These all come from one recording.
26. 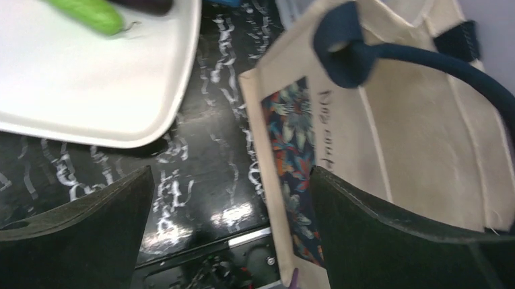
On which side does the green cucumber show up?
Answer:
left
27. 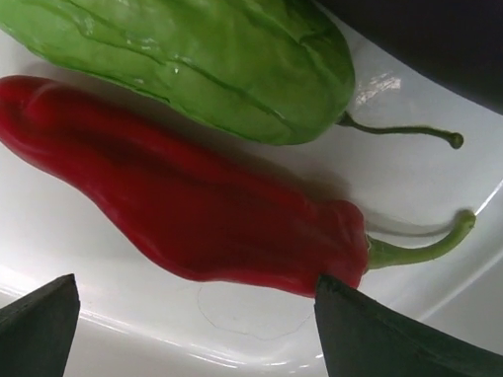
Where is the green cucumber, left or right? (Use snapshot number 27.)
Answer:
left
